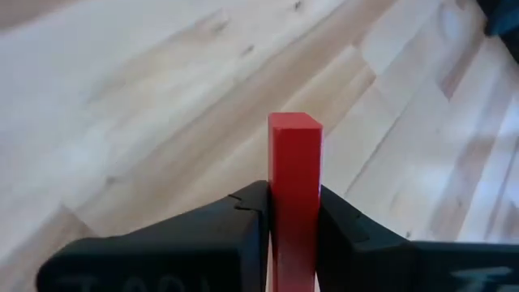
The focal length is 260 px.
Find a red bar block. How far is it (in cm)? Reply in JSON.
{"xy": [294, 129], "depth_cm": 7.3}
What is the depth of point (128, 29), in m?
0.169
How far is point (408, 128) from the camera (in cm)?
27.0
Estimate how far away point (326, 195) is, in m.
0.089
